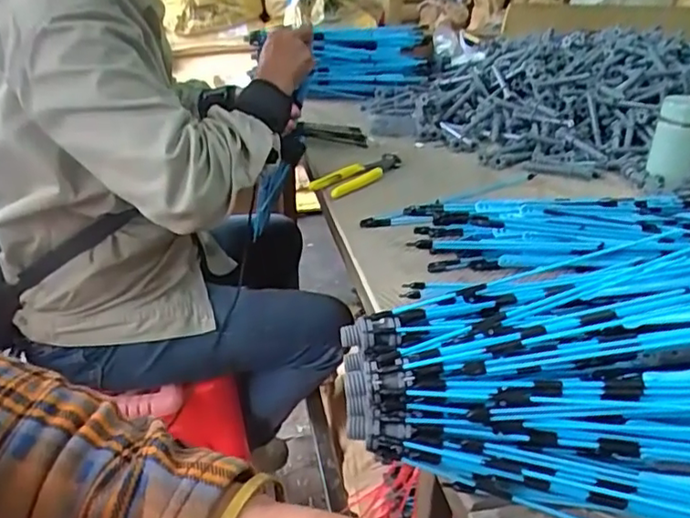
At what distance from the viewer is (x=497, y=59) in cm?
111.3

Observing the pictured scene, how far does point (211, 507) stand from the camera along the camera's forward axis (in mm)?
224

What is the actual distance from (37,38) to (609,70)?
83.0 cm

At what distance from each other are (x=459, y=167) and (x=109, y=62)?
0.482 metres

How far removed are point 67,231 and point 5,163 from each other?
10.7 cm

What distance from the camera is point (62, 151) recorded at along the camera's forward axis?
68.2 centimetres

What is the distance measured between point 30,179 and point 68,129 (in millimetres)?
87

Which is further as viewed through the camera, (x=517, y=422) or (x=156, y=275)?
(x=156, y=275)

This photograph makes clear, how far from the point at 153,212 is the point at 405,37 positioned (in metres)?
0.732

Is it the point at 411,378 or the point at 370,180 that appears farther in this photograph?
the point at 370,180

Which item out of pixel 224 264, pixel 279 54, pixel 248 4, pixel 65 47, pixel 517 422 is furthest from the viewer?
pixel 248 4

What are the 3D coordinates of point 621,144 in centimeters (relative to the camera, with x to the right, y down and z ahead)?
(40.5, -16.8, 89.4)

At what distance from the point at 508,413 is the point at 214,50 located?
2.009 metres

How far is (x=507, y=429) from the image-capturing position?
33.5cm

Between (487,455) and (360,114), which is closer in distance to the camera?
(487,455)

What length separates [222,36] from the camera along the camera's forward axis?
2.037 metres

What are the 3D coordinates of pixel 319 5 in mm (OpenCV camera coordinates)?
(-82, -830, 1995)

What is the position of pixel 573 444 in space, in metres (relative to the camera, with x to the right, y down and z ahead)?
(0.125, 0.102, 0.333)

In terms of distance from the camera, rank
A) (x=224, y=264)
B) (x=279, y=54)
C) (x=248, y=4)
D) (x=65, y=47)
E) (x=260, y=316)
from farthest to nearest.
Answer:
(x=248, y=4), (x=224, y=264), (x=260, y=316), (x=279, y=54), (x=65, y=47)

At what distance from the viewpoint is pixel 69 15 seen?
2.095ft

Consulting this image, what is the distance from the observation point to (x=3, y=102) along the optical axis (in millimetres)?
673

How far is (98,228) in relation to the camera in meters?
0.811

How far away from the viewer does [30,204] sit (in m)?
0.727
